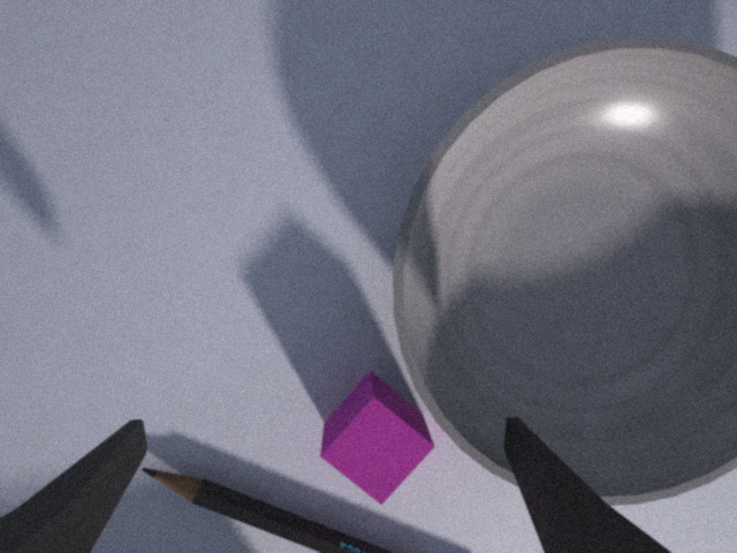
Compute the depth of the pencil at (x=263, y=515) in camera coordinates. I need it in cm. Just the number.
17.2
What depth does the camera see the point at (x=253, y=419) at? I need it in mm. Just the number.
176
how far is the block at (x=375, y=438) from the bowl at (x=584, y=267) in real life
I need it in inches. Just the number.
3.6
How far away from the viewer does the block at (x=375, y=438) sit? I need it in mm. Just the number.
152
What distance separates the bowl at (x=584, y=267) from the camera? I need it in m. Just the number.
0.170
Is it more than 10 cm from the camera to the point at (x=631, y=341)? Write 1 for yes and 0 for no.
1
